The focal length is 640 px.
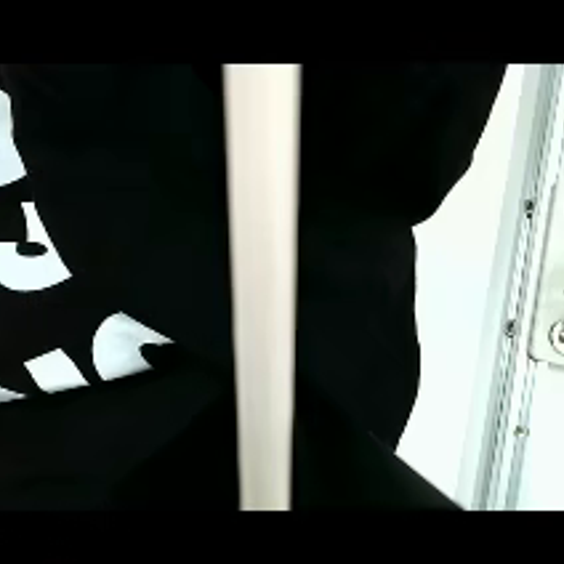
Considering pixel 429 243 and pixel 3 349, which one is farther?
pixel 429 243

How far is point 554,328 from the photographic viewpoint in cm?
35.4

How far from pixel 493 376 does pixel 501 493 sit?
0.211 ft

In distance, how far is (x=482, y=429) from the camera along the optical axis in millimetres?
356

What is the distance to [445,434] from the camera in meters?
0.350

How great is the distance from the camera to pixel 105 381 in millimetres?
237

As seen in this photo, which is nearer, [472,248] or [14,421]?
[14,421]

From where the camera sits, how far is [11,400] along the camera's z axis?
23.8cm

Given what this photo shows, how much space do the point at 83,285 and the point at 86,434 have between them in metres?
0.054

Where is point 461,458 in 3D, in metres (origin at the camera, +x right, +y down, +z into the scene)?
(0.099, 0.097, 0.352)

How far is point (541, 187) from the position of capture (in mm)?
366

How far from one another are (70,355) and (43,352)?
10mm

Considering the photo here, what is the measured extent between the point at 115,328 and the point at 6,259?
51 mm

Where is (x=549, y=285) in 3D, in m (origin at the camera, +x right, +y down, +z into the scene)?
(0.147, 0.002, 0.357)

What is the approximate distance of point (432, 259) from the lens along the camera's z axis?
35.2 cm

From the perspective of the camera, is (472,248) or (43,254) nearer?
(43,254)

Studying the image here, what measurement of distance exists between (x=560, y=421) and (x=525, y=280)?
8.3 cm

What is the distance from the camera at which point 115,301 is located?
0.748ft

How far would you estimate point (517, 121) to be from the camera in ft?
1.211

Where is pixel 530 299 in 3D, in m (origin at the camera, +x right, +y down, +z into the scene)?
(0.138, 0.010, 0.359)
